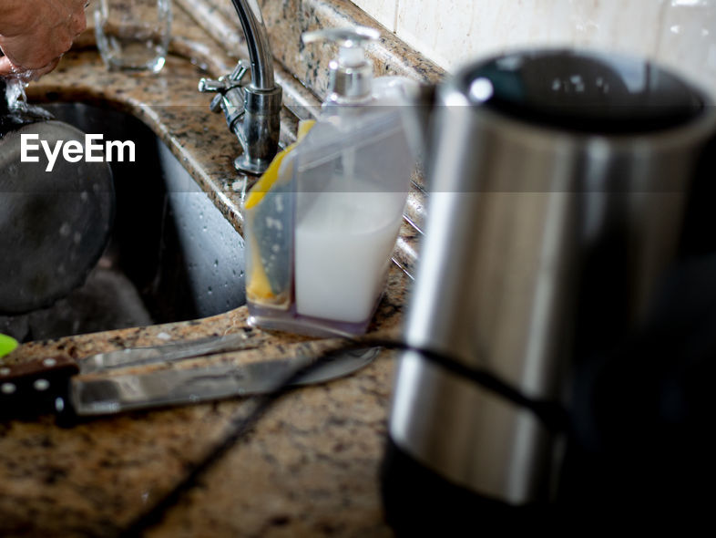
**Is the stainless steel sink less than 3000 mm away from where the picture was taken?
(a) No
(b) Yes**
(b) Yes

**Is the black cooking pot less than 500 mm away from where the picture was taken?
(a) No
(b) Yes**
(a) No

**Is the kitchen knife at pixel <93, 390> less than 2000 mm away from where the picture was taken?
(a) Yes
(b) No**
(a) Yes

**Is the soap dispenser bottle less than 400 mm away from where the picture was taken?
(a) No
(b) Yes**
(a) No

